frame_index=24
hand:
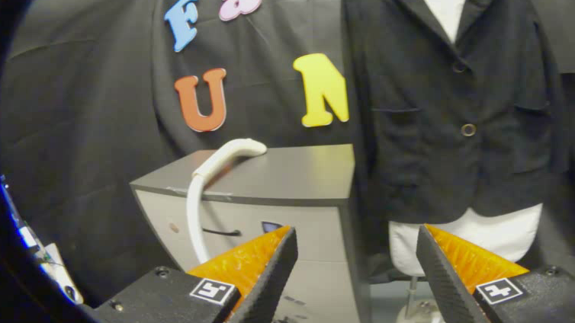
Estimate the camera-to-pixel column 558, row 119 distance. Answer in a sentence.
Seen from the camera, pixel column 558, row 119 lies at a depth of 0.257 m.
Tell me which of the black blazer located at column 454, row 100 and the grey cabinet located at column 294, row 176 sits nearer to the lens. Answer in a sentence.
Of the grey cabinet located at column 294, row 176 and the black blazer located at column 454, row 100, the one nearer the lens is the black blazer.
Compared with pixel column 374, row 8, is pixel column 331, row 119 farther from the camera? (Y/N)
Y
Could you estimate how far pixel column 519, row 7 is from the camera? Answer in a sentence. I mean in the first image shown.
Pixel column 519, row 7 lies at roughly 0.217 m from the camera.
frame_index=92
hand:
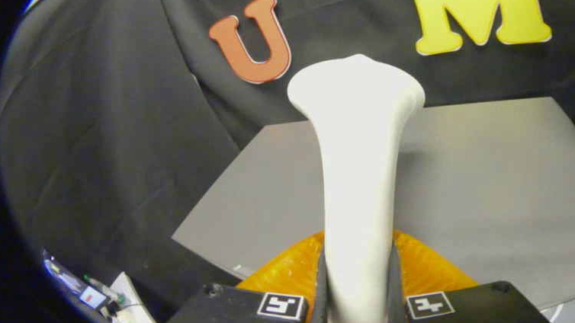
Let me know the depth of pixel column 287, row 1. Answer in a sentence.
Pixel column 287, row 1 appears at a camera distance of 0.536 m.
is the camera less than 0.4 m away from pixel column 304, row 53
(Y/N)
N
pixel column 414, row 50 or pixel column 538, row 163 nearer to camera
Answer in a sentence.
Weighing pixel column 414, row 50 against pixel column 538, row 163 for camera distance, the nearer is pixel column 538, row 163.
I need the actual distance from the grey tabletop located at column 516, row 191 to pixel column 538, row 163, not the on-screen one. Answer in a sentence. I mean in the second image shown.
The actual distance between the grey tabletop located at column 516, row 191 and pixel column 538, row 163 is close to 0.053 m.
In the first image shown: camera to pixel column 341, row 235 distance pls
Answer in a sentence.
Looking through the camera, pixel column 341, row 235 is about 0.404 m away.
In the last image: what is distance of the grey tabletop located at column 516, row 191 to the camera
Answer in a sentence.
The grey tabletop located at column 516, row 191 lies at roughly 0.151 m from the camera.
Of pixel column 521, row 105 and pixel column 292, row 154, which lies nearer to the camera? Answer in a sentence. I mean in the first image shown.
Of pixel column 521, row 105 and pixel column 292, row 154, nearest the camera position is pixel column 521, row 105.
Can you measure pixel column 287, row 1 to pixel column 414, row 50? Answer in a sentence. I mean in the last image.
Taking depth into account, pixel column 287, row 1 and pixel column 414, row 50 are 0.381 m apart.
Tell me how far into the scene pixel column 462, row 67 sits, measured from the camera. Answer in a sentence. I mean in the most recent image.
The distance from the camera to pixel column 462, row 67 is 0.451 m.
